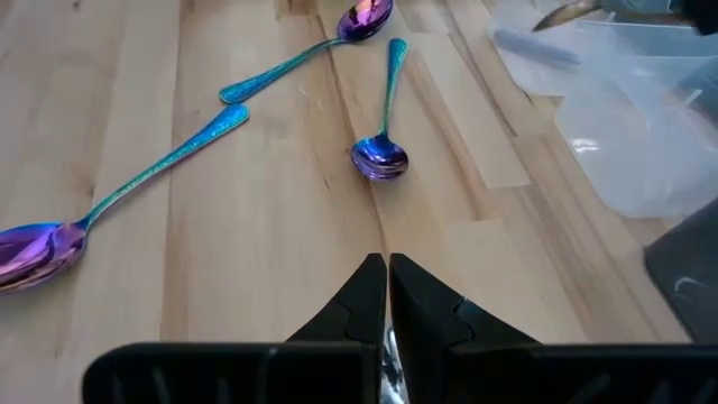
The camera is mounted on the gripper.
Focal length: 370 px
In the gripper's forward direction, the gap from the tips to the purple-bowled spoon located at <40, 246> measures 7.8 centimeters.
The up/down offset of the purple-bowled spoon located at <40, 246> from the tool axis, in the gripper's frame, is 3.4 centimeters down.
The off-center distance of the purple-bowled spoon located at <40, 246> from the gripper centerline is 18.1 centimeters to the left.
